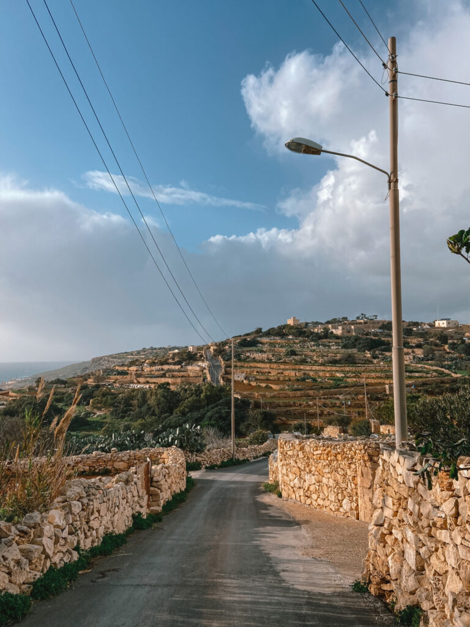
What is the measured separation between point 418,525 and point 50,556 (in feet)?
15.7

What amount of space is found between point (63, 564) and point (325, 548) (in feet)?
15.3

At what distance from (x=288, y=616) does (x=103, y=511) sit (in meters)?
4.21

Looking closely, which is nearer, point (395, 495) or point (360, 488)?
point (395, 495)

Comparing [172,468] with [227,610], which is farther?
[172,468]

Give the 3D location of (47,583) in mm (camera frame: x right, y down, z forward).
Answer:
(-2415, 3478, 5262)

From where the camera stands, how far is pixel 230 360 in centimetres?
7875

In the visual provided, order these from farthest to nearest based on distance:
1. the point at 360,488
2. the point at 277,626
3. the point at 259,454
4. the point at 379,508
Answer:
the point at 259,454 → the point at 360,488 → the point at 379,508 → the point at 277,626

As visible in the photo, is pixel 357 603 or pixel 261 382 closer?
pixel 357 603

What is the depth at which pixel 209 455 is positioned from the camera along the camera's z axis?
2680cm

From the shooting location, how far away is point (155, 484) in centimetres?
1166

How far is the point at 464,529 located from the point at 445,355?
7889 cm

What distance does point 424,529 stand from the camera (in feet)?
14.4

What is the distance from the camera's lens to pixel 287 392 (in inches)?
2092

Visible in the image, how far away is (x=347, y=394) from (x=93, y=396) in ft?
112

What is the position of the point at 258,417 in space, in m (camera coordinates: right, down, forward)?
(2.58, 11.41, 44.69)

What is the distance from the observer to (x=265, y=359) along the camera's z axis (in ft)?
262

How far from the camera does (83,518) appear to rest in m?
6.76

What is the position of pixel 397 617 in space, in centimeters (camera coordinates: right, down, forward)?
(178, 334, 449)

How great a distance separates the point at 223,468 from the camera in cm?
2619

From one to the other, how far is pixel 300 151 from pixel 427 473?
4803 mm

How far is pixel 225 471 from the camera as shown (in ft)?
79.6

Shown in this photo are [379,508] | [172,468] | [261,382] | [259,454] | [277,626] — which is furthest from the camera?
[261,382]
